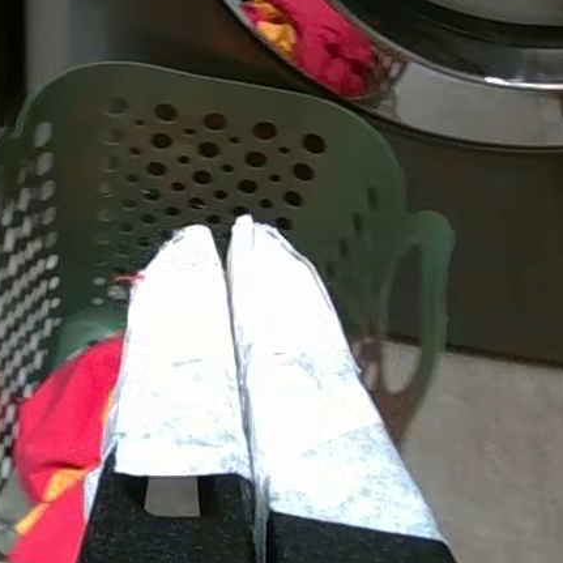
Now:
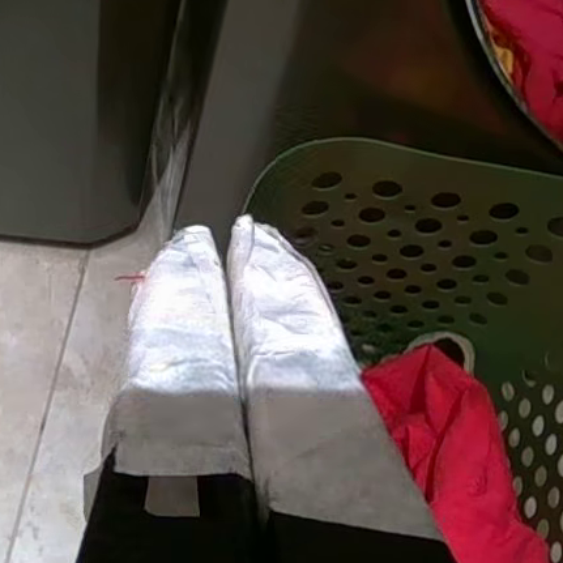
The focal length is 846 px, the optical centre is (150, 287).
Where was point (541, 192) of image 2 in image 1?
[288, 111]
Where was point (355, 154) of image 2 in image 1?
[133, 80]
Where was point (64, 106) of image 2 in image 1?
out of view
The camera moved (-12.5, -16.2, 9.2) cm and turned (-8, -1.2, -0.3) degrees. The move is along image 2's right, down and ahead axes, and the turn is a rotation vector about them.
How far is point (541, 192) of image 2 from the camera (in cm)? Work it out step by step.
Match in image 1: (288, 111)
Lens distortion: small
With the camera's turn undone = (288, 111) rotated by (8, 1.2, 0.3) degrees = (314, -17)
Shift in x = 314 − 541 = -227 px
Pixels from centre = 314 − 150 = 164 px
Depth = (focal length × move right − pixels from centre × move ahead) ÷ shift = (846 × (-12.5) − 164 × 9.2) ÷ (-227) = (-10575 − 1508.8) ÷ (-227) = -12083.8 ÷ (-227) = 53.2 cm
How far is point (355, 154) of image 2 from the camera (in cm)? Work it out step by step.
Match in image 1: (133, 80)
Lens distortion: small
With the camera's turn undone = (133, 80) rotated by (8, 1.2, 0.3) degrees = (152, -50)
Shift in y = -50 − 154 = -204 px
Pixels from centre = -50 − 287 = -337 px
Depth = (focal length × move down − pixels from centre × move ahead) ÷ shift = (846 × (-16.2) − (-337) × 9.2) ÷ (-204) = (-13705.2 − (-3100.4)) ÷ (-204) = -10604.8 ÷ (-204) = 52.0 cm
